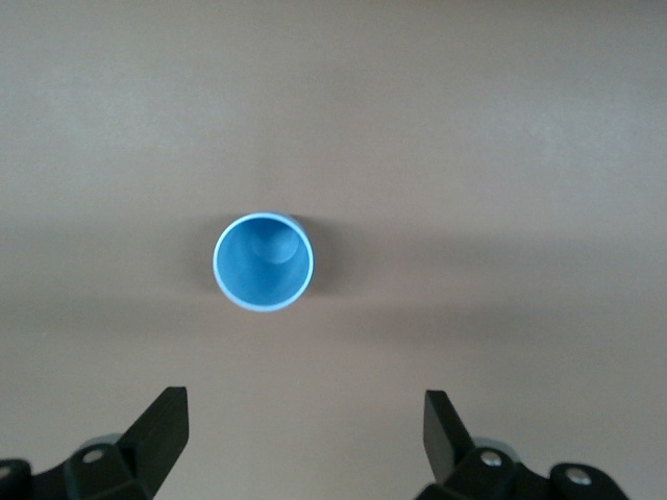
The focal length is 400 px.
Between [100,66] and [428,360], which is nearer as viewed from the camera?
[100,66]

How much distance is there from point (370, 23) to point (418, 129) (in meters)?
0.108

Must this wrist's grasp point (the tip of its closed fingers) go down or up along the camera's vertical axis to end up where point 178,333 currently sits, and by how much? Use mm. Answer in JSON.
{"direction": "down", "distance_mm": 29}

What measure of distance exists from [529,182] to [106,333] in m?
0.472

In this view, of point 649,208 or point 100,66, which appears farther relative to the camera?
point 649,208

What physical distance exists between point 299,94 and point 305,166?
0.224 ft

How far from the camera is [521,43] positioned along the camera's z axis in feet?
1.257

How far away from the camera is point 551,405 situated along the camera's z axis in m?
0.459

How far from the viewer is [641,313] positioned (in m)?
0.440

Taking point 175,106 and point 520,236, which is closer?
point 175,106

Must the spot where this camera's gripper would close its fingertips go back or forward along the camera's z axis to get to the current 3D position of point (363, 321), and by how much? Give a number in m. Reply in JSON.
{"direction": "forward", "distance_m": 0.271}

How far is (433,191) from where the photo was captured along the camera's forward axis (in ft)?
1.342

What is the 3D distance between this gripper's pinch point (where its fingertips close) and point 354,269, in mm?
265

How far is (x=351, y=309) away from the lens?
43.2 cm

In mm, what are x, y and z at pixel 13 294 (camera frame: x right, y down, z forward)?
(-338, 45, 418)

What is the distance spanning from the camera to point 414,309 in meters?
0.434

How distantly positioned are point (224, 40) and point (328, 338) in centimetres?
31.4

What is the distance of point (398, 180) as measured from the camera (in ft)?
1.333

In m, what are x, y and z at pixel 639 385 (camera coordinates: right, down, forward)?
(0.347, 0.154, 0.457)

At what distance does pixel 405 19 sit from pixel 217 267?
0.287 meters

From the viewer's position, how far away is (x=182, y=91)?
1.260ft

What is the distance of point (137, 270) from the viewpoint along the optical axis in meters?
0.417

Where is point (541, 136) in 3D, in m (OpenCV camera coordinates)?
(0.206, -0.115, 0.401)

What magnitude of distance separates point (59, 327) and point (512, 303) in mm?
486

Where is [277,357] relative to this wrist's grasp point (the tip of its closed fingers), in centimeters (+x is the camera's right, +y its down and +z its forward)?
(-5.3, 5.6, 27.6)
